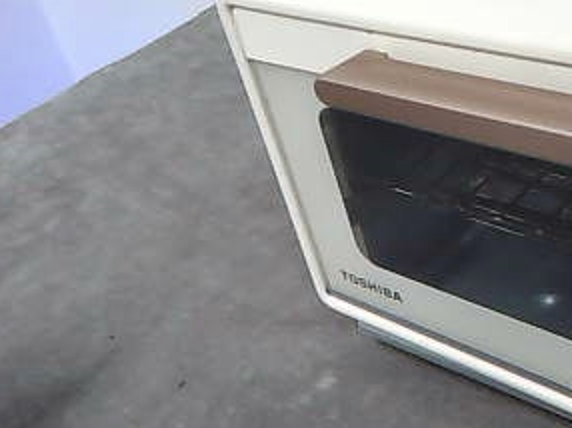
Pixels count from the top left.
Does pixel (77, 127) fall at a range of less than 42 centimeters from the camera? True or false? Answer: false
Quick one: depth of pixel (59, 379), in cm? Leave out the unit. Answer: 53.8
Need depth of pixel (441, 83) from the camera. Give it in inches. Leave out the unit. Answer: 12.1
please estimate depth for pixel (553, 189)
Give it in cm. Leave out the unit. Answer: 47.0
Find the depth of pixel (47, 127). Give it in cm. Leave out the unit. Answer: 83.3
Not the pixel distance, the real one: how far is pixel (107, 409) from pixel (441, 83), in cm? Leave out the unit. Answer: 29.0
